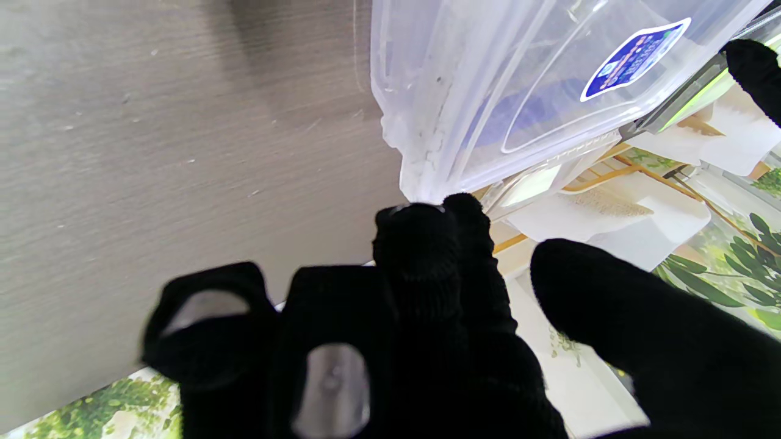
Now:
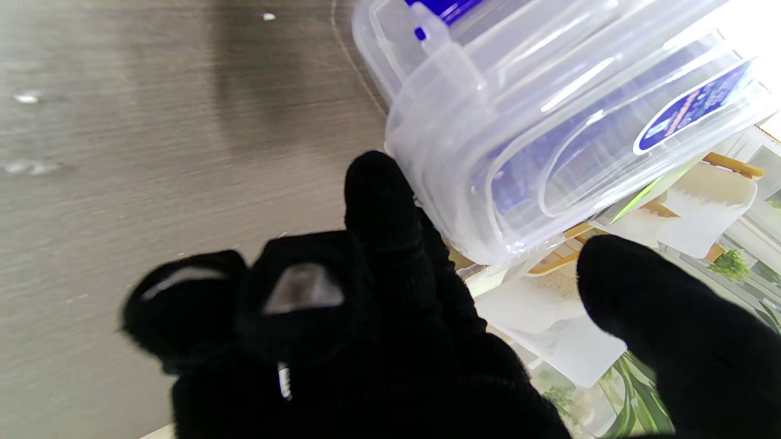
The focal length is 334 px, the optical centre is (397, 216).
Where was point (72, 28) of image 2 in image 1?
out of view
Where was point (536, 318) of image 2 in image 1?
[574, 231]
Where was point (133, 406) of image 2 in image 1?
hidden
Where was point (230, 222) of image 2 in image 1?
[319, 84]
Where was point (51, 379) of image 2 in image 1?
[155, 252]
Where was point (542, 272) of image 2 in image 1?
[579, 190]
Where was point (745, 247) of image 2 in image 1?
out of view
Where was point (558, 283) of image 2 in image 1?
[596, 199]
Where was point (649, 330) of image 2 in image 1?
on the gripper
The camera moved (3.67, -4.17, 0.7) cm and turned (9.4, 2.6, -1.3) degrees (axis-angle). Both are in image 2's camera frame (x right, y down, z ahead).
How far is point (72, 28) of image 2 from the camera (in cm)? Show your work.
In image 1: out of view, so can't triangulate
Depth ≈ 8.1 cm
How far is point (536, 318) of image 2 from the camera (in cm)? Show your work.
In image 1: (574, 231)
Lens distortion: small
Without the rotation = (574, 231) rotated by (-9.4, -2.6, 1.3) degrees = (558, 290)
Disparity in y = 290 - 318 = -28 px
Pixels from centre = 290 - 216 = 74 px
Depth = (focal length · move down - pixels from centre · move ahead) / disparity = (334 · (-4.17) - 74 · 0.7) / (-28) = (-1392.78 - 51.8) / (-28) = -1444.58 / (-28) = 51.6 cm
